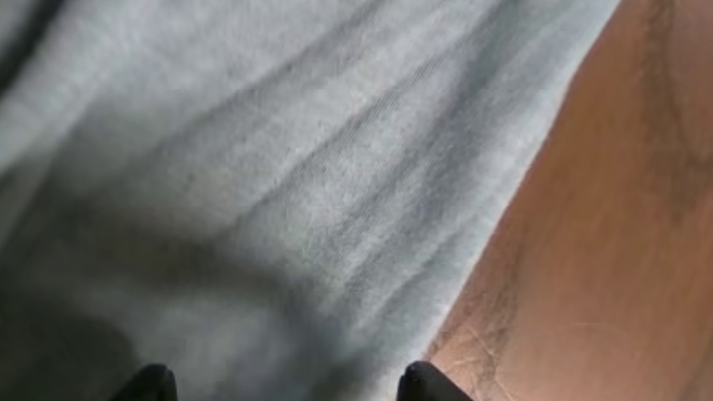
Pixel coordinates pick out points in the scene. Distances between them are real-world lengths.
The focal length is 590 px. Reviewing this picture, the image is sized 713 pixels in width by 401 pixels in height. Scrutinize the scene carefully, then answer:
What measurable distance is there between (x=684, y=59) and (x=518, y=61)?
5.3 cm

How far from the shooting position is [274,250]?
0.370ft

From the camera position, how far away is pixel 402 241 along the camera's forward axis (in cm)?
12.4

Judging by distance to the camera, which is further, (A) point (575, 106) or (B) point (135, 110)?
(A) point (575, 106)

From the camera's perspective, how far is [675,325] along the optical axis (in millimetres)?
156

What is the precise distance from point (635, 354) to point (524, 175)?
0.053 meters

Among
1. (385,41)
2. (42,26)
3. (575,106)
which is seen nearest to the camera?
(42,26)

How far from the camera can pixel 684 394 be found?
15.6 centimetres

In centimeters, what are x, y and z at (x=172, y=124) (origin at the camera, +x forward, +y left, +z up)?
(10.5, 3.4, 1.4)

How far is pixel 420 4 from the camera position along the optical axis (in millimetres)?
127

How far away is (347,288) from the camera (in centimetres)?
11.9

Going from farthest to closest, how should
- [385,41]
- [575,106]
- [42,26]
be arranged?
[575,106], [385,41], [42,26]

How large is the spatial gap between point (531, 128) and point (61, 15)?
0.330 ft

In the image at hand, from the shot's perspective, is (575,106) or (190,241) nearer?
(190,241)

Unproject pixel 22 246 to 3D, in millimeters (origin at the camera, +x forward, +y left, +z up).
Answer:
(94, 56, -8)

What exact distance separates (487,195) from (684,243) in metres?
0.060

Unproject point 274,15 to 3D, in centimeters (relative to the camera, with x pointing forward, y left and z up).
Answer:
(11.4, 1.6, 3.6)

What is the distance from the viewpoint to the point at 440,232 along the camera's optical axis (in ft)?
0.420

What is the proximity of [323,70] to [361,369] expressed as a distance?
0.197 feet

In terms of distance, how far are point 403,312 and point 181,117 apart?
0.194 feet

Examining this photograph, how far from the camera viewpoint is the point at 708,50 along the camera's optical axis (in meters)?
0.164

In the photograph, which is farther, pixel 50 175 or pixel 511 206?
pixel 511 206

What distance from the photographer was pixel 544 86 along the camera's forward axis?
140 mm
